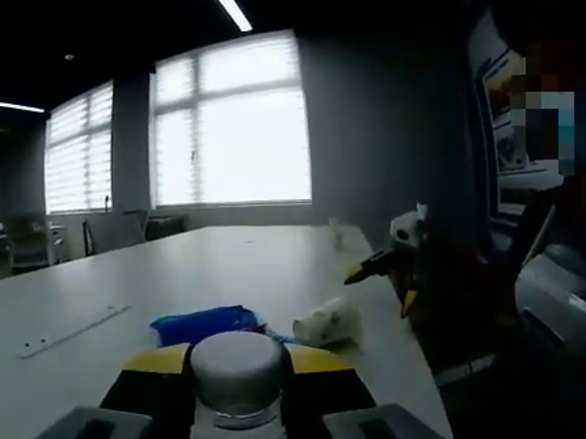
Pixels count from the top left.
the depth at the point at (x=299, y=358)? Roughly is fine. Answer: 0.10 m
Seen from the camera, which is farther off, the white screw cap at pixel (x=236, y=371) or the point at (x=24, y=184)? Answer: the point at (x=24, y=184)
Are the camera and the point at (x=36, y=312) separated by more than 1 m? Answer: no
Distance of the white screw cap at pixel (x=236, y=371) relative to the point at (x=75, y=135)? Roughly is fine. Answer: 4.31 m
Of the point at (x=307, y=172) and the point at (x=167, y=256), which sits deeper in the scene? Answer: the point at (x=307, y=172)
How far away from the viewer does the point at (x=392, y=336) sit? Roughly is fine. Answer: 0.41 m
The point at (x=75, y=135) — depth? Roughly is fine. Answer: 2.91 m
